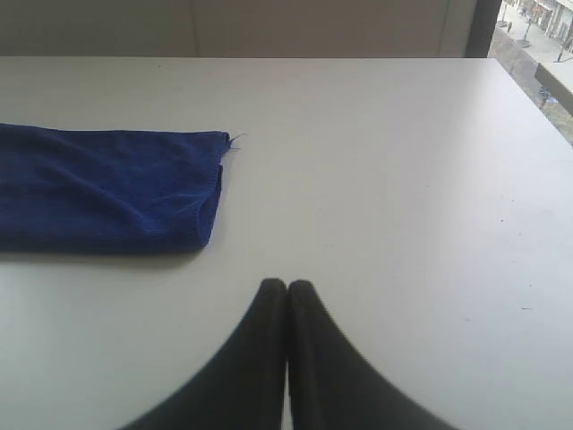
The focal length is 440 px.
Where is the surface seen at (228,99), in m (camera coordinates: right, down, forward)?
(-0.076, -0.127, 0.593)

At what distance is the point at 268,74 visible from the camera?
2.166ft

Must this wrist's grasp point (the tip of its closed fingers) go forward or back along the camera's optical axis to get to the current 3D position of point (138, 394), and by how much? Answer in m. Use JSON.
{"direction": "forward", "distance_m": 0.142}

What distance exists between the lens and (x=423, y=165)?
0.449 meters

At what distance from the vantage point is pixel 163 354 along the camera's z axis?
0.283 m

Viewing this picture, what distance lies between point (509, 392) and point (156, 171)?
34.1 cm

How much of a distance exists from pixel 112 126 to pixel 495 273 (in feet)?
1.452

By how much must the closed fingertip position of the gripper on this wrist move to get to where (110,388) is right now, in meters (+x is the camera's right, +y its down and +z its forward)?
(-0.104, 0.084, 0.146)

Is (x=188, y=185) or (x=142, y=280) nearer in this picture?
(x=142, y=280)

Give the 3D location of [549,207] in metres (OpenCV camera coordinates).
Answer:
(0.230, 0.011, 0.389)

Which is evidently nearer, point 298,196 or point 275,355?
point 275,355

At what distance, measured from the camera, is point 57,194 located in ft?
1.321

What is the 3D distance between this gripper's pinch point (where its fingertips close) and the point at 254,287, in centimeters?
21.1

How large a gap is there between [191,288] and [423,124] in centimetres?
33.6

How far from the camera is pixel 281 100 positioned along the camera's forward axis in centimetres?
58.5

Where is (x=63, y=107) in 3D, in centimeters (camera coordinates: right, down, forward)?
(-29.1, -11.4, 58.3)

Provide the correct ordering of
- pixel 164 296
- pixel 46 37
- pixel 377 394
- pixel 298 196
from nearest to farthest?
1. pixel 377 394
2. pixel 164 296
3. pixel 298 196
4. pixel 46 37

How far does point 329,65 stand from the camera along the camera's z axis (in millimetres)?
684

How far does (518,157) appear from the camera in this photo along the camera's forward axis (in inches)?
17.92

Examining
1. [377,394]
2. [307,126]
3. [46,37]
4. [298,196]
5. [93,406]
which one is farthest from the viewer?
[46,37]

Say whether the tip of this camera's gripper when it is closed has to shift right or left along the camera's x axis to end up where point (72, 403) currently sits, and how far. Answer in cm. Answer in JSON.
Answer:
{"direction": "left", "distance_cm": 12.4}

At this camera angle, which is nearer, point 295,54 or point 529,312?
point 529,312

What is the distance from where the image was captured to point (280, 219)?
38.9 centimetres

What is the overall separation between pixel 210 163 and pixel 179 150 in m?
0.043

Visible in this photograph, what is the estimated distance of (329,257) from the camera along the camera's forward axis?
348 mm

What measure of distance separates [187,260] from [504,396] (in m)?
0.233

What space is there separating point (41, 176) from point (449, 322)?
0.383m
